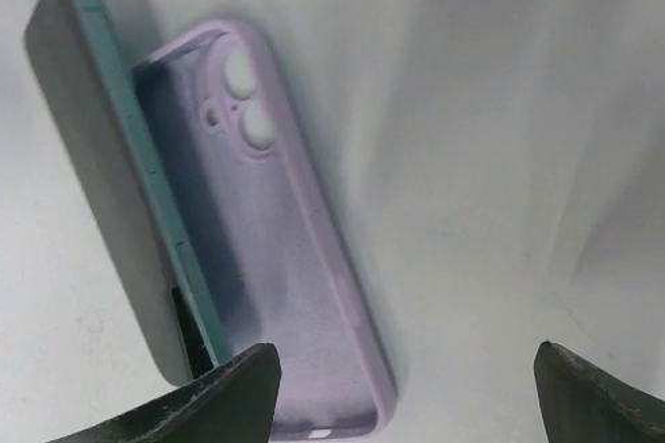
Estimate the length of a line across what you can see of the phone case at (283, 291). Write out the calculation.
Actual size ≈ 15.7 cm
Edges: (190, 31), (336, 436)
Size in pixels = √((336 - 190)² + (436 - 31)²) = 431 px
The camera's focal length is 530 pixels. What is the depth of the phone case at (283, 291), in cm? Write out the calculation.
Distance from the camera = focal length × actual size / size in pixels = 530 × 15.7 / 431 = 19.3 cm
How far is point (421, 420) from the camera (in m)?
0.198
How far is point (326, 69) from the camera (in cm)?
16.5
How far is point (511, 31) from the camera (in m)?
0.141
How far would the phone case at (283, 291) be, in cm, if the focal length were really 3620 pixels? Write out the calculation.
Distance from the camera = focal length × actual size / size in pixels = 3620 × 15.7 / 431 = 131.9 cm
